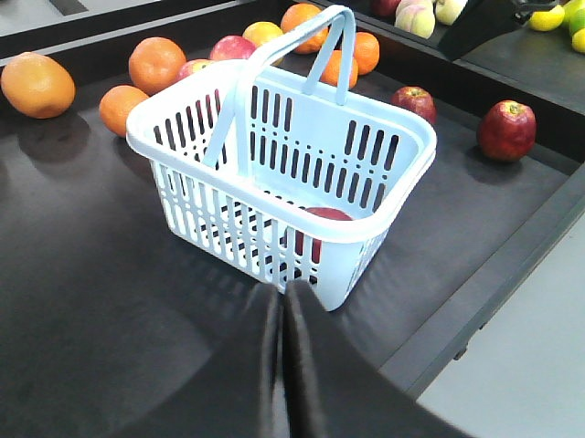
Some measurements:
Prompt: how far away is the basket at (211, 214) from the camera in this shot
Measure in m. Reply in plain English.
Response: From the lens, the basket at (211, 214) is about 0.453 m away.

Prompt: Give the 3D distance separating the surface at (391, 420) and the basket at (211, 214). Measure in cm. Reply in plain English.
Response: The segment joining the surface at (391, 420) and the basket at (211, 214) has a length of 40.2 cm.

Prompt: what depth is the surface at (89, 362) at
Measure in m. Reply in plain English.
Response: The distance from the camera to the surface at (89, 362) is 0.413 m.

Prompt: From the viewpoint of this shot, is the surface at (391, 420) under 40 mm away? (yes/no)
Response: no

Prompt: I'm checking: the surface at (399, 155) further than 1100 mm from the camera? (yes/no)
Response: no

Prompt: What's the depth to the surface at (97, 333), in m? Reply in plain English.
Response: The surface at (97, 333) is at a depth of 0.436 m.

